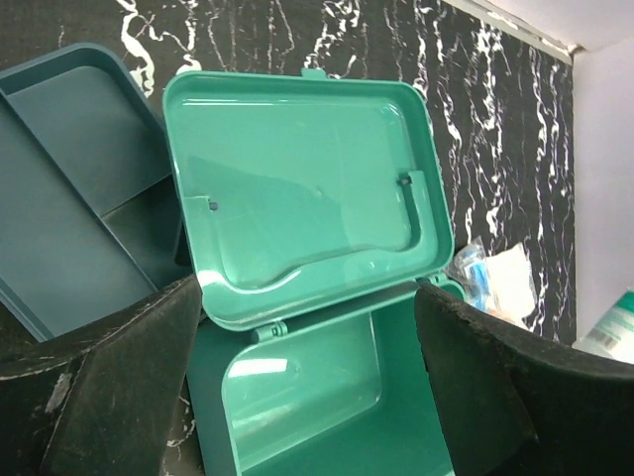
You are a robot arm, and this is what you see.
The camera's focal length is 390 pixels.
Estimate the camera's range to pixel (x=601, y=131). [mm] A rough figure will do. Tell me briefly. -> Measured from the camera, pixel (x=601, y=131) is 685 mm away.
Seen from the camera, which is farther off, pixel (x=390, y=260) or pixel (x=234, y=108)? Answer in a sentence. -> Between pixel (x=390, y=260) and pixel (x=234, y=108), the more distant from the lens is pixel (x=390, y=260).
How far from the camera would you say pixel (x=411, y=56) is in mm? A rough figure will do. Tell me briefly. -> The camera sees pixel (x=411, y=56) at a depth of 476 mm.
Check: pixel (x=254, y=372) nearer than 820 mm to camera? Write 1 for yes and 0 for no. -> 1
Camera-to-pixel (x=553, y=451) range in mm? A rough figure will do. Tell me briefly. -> Pixel (x=553, y=451) has a depth from the camera of 65 mm.
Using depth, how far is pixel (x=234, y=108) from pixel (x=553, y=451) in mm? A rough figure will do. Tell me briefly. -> Straight-line distance, pixel (x=234, y=108) to pixel (x=553, y=451): 250 mm.
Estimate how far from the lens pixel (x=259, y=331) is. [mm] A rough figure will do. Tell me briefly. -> Along the camera's viewing axis, pixel (x=259, y=331) is 225 mm out.
